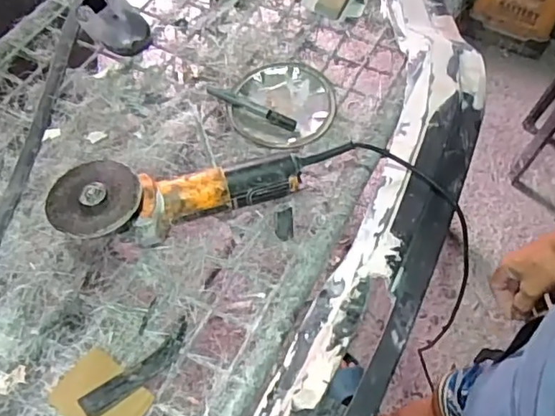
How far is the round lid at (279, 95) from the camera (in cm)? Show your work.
Opposite edges: (228, 108), (336, 108)
Actual size across the line of sight ≈ 15.7 cm
Apparent size = 336 - 228 = 108 px
Focal length ≈ 550 px
Depth = focal length * actual size / apparent size = 550 * 15.7 / 108 = 80.0 cm
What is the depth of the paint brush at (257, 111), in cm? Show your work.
Opposite edges: (207, 88), (296, 128)
Actual size across the line of sight ≈ 13.9 cm
Apparent size = sqrt((296 - 207)^2 + (128 - 88)^2) = 98 px
Depth = focal length * actual size / apparent size = 550 * 13.9 / 98 = 78.0 cm
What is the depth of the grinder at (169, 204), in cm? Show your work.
Opposite edges: (46, 197), (296, 191)
Actual size across the line of sight ≈ 30.4 cm
Apparent size = sqrt((296 - 46)^2 + (197 - 191)^2) = 250 px
Depth = focal length * actual size / apparent size = 550 * 30.4 / 250 = 66.9 cm
